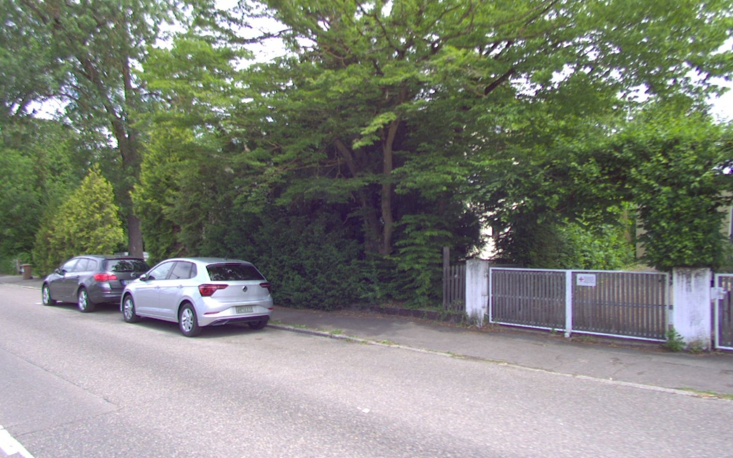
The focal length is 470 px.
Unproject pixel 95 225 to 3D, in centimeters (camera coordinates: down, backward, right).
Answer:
(-14, -2260, -1321)

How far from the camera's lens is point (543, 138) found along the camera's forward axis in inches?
439

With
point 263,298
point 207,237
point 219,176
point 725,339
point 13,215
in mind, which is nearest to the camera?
point 725,339

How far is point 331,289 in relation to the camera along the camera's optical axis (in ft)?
37.5

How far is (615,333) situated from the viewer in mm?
8234

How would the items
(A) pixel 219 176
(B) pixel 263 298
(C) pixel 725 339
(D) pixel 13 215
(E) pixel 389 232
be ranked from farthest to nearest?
1. (D) pixel 13 215
2. (A) pixel 219 176
3. (E) pixel 389 232
4. (B) pixel 263 298
5. (C) pixel 725 339

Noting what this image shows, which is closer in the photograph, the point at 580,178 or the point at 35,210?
the point at 580,178

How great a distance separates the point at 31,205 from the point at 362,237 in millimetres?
32928

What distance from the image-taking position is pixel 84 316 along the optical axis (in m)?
11.1

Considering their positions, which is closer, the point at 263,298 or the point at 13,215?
the point at 263,298

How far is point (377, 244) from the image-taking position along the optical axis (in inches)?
487

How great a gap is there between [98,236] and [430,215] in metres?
17.6

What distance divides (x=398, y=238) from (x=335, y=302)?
8.04 ft

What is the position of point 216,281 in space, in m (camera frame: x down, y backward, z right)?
(0.93, -8.44, -2.73)

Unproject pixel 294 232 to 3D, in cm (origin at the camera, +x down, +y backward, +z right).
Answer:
(9, -1199, -185)

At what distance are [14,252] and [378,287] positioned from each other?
35.7m

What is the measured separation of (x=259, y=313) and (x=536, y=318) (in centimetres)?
566

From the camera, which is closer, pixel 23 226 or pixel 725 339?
pixel 725 339

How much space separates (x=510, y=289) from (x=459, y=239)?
3.85 meters

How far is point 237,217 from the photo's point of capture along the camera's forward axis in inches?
549

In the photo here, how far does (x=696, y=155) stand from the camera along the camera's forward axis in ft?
22.3

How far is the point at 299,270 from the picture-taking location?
12449 mm

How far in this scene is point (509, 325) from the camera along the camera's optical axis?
30.1ft
